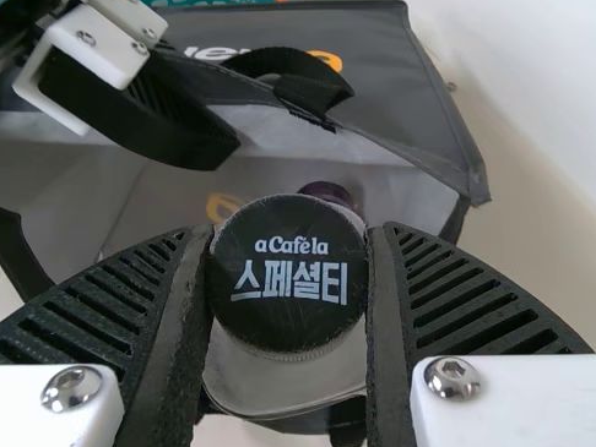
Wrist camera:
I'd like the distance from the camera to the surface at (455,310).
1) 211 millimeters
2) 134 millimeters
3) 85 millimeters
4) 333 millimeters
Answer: 3)
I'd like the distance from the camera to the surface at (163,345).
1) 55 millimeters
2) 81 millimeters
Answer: 2)
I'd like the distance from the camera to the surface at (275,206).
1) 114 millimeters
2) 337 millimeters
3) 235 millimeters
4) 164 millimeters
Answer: 1)
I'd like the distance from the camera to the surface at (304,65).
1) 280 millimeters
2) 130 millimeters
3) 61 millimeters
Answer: 1)
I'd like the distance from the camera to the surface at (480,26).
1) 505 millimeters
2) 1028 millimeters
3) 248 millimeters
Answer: 1)
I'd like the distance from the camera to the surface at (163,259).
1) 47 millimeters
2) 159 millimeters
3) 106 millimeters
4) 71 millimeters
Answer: 3)
